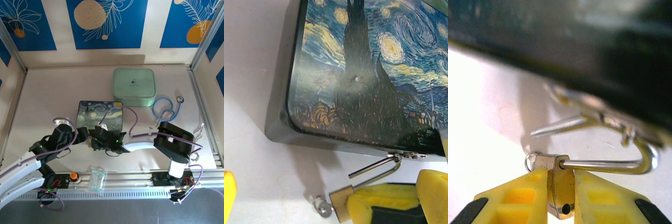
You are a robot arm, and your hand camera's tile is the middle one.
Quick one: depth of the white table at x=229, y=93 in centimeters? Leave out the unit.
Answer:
17.2
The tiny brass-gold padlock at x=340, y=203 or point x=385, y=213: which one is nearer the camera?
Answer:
point x=385, y=213
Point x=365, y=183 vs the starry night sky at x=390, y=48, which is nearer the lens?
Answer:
starry night sky at x=390, y=48
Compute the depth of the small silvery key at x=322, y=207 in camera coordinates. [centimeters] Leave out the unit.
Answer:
19.5
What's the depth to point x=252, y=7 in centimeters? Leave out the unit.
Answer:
20.5
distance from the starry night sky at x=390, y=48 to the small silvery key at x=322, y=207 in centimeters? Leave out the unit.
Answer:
17.4
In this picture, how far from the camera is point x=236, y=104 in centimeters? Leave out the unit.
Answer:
17.4
